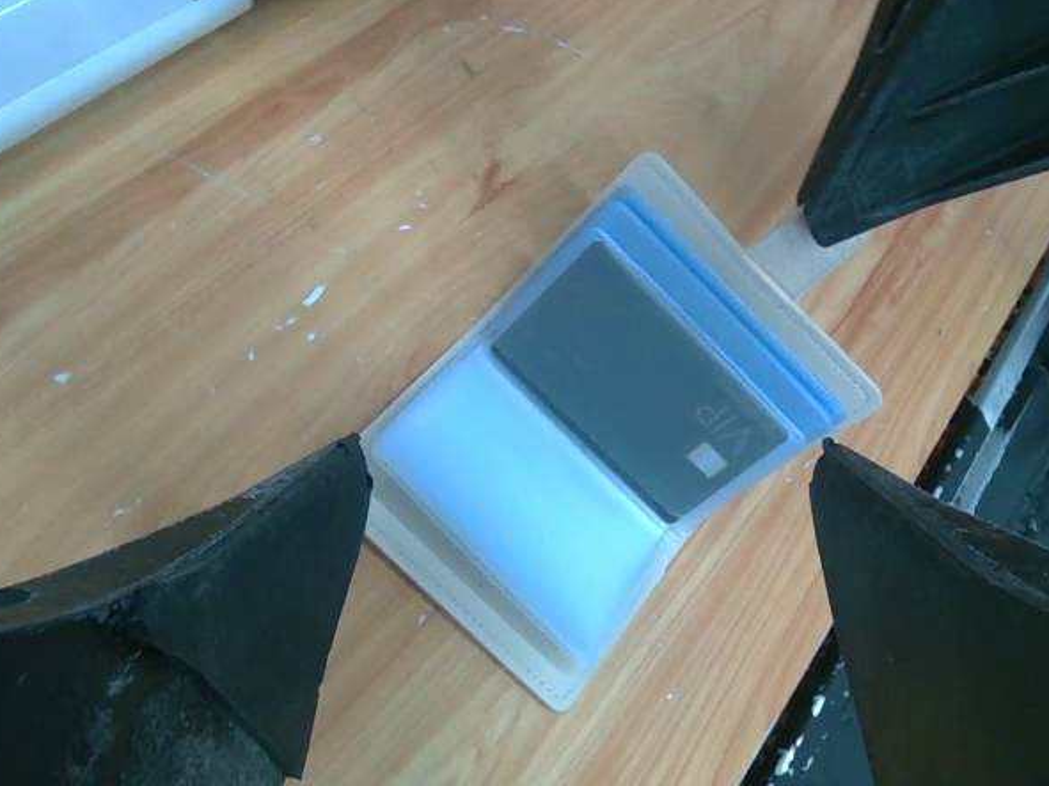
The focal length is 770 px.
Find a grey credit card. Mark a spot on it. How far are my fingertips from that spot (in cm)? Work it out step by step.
Where the fingertips would meet: pixel (590, 457), depth ~ 14.9 cm
Grey credit card: pixel (607, 359), depth ~ 23.5 cm
Forward = object depth - fingertip depth = 23.5 - 14.9 = 8.6 cm
Right of the fingertips ~ 0.4 cm
Down from the fingertips ~ -2.0 cm
Distance = sqrt(forward**2 + right**2 + down**2) = sqrt(8.6**2 + 0.4**2 + (-2.0)**2) = 8.8 cm
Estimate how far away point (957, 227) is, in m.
0.37
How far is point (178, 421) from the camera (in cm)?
21.5
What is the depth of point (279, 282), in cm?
23.5
